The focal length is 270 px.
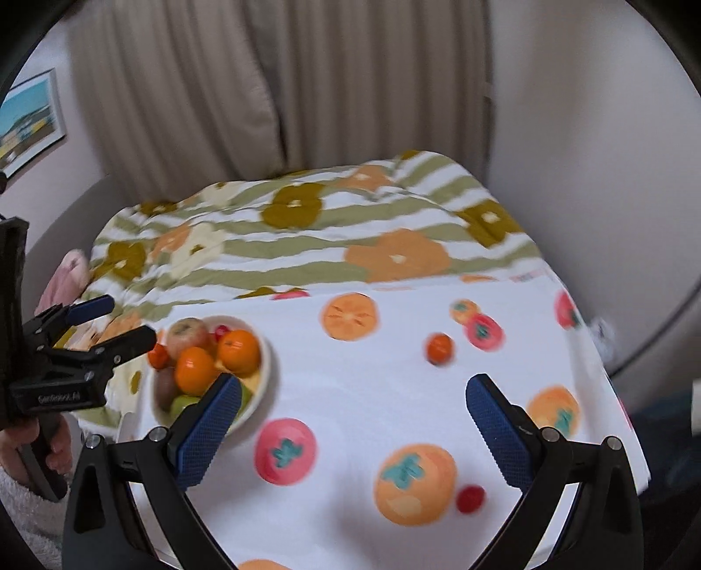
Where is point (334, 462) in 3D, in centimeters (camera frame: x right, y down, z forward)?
(-1.8, 18.0, 25.7)

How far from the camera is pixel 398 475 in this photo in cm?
24.0

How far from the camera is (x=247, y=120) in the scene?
89.9 cm

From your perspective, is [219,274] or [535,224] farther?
[535,224]

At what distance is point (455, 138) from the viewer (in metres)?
1.133

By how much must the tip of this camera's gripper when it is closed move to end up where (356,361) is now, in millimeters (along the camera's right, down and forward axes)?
(7, 43, 213)

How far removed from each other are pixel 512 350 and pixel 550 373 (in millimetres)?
69

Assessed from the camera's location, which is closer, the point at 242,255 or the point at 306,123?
the point at 242,255

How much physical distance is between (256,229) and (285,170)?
0.453m

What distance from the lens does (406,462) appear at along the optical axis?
24.9 cm

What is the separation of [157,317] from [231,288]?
29.2 centimetres

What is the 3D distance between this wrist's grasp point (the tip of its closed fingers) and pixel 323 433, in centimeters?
19.6

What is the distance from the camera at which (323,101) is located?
978 mm

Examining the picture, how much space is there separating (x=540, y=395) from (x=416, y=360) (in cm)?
18.1

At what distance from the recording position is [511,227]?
0.711 m

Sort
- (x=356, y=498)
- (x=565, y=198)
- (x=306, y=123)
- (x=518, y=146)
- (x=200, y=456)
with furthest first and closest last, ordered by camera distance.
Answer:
(x=306, y=123) > (x=518, y=146) > (x=565, y=198) > (x=356, y=498) > (x=200, y=456)

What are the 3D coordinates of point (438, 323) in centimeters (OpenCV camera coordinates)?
(12.4, 3.4, 36.7)

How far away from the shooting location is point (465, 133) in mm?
1108

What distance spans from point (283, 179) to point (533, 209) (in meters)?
1.092

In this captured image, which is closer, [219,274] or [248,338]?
[248,338]

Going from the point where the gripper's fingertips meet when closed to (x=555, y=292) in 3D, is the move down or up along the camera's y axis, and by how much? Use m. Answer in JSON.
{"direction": "up", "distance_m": 0.049}

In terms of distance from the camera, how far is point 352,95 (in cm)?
97.4

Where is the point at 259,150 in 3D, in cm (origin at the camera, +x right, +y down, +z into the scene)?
(-40.9, -66.9, 102.5)

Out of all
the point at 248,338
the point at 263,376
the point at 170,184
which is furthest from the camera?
the point at 170,184

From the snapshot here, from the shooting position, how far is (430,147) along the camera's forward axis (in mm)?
1189

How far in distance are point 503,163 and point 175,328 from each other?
4.592ft

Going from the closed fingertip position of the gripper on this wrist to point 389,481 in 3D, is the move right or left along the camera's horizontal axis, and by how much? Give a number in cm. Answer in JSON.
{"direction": "right", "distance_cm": 4.0}
